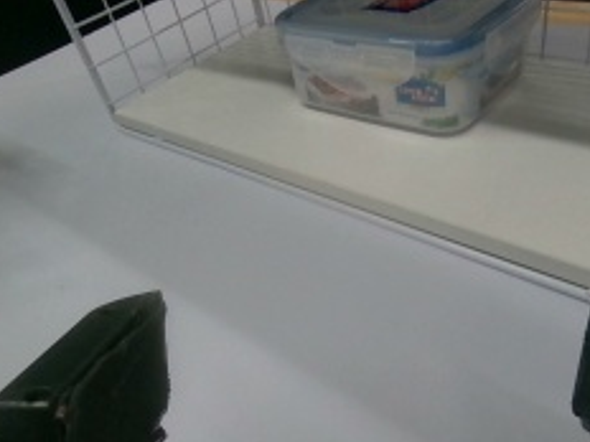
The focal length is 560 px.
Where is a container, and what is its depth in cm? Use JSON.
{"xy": [405, 62], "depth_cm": 25.5}
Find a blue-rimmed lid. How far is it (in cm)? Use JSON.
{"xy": [436, 26], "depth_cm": 25.2}
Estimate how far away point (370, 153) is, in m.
0.284
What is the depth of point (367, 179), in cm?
26.9
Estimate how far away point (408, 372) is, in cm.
20.1
